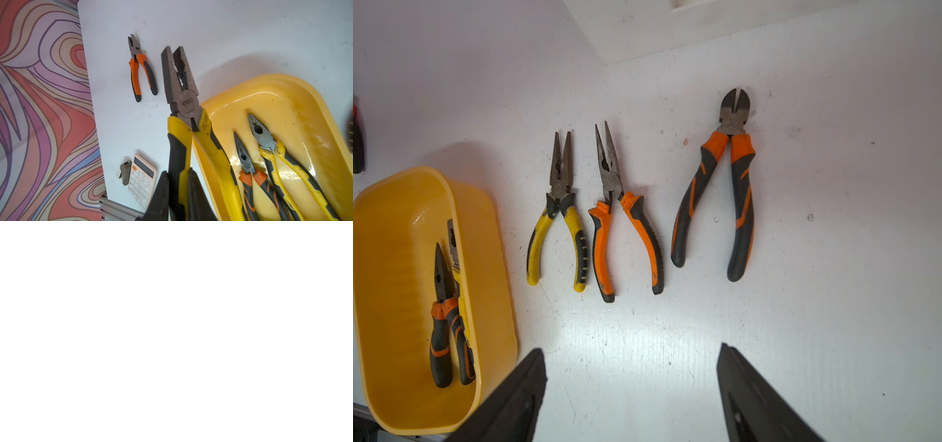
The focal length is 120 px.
Input: What's the camera's distance to pixel <222, 111>? (in centimeters)
Output: It's about 23.9 cm away.
Input: Which is nearer to us in this shot, the white tabletop at <210, 29> or the yellow-and-black-handled steel combination pliers at <184, 103>?
Output: The yellow-and-black-handled steel combination pliers is closest.
Input: what's the real distance the yellow-and-black-handled steel combination pliers at <184, 103> to the shallow yellow plastic storage box at <268, 78>
(in centimeters)
Output: Somewhere around 12.6 cm.
Input: Which of the shallow yellow plastic storage box at <268, 78> or pixel <50, 190> is the shorter distance from the camera?
Output: The shallow yellow plastic storage box at <268, 78> is closest.
Input: From the camera, how far is pixel <35, 79>? (in centimeters)
Output: Its depth is about 38.9 cm.
